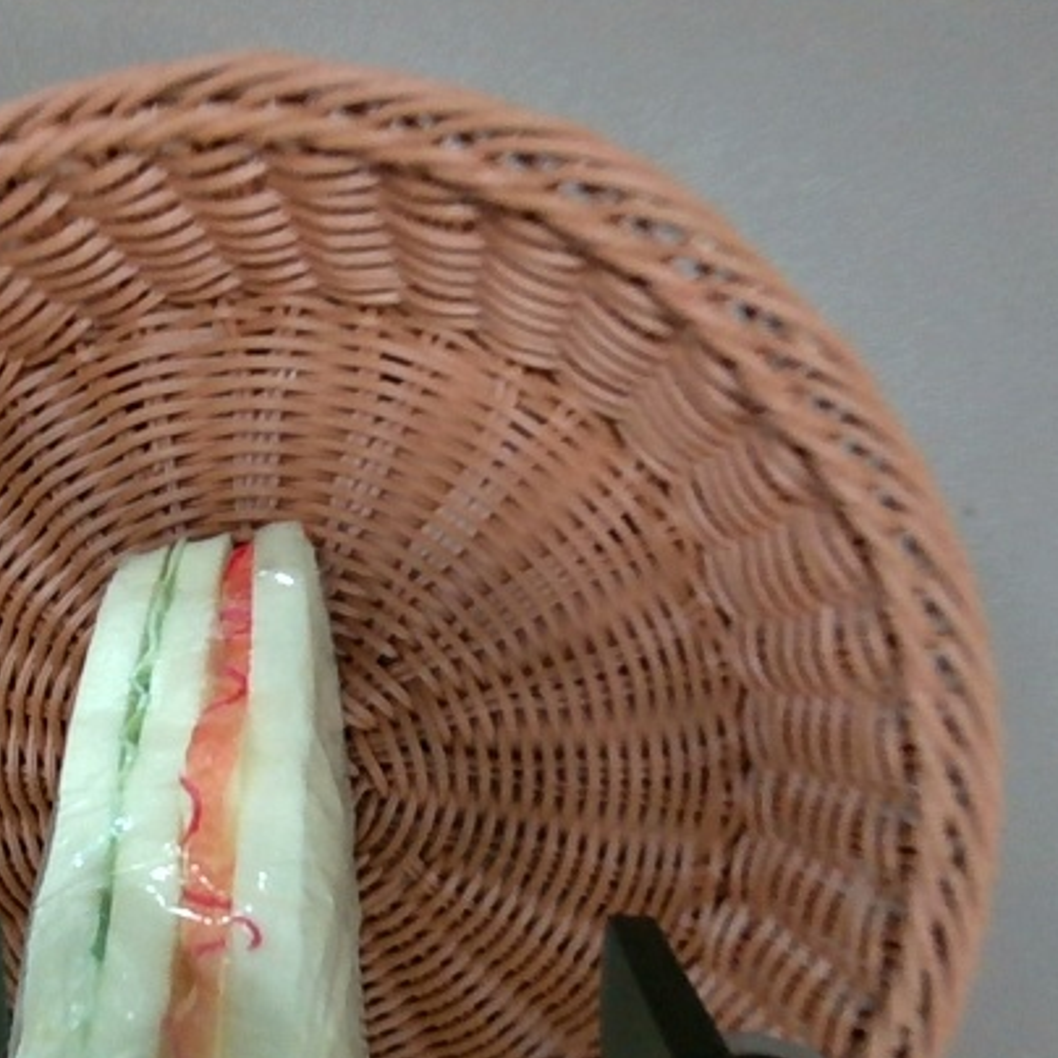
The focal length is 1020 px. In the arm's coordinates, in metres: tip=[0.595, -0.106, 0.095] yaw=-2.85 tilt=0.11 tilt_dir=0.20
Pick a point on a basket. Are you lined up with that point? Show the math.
Basket: pixel (642, 619)
Spot straight below the gripper: (334, 870)
Offset right in the image ≈ 0.063 m
Offset up in the image ≈ 0.036 m
Image right, in the arm's axes = (cos(yaw), sin(yaw)) = (cos(-2.85), sin(-2.85)) = (-0.958, -0.287)
Image up, in the arm's axes = (-sin(yaw), cos(yaw)) = (0.287, -0.958)
Move = offset right · image right + offset up · image up = 0.063 · (-0.958, -0.287) + 0.036 · (0.287, -0.958) = (-0.050, -0.053) m
New position = tip + move = (0.595, -0.106) + (-0.050, -0.053) = (0.545, -0.159) m
Length of the move = √((-0.050)² + (-0.053)²) = 0.073 m
Lined up (within 0.02 m)? 0.073 ≥ 0.02, so no
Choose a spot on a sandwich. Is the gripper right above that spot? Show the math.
Sandwich: pixel (192, 907)
Spot straight below the gripper: (334, 870)
Offset right in the image ≈ -0.023 m
Offset up in the image ≈ -0.003 m
Image right, in the arm's axes = (cos(yaw), sin(yaw)) = (cos(-2.85), sin(-2.85)) = (-0.958, -0.287)
Image up, in the arm's axes = (-sin(yaw), cos(yaw)) = (0.287, -0.958)
Move = offset right · image right + offset up · image up = -0.023 · (-0.958, -0.287) + (-0.003) · (0.287, -0.958) = (0.021, 0.009) m
New position = tip + move = (0.595, -0.106) + (0.021, 0.009) = (0.616, -0.097) m
Length of the move = √(0.021² + 0.009²) = 0.023 m
Lined up (within 0.02 m)? 0.023 ≥ 0.02, so no
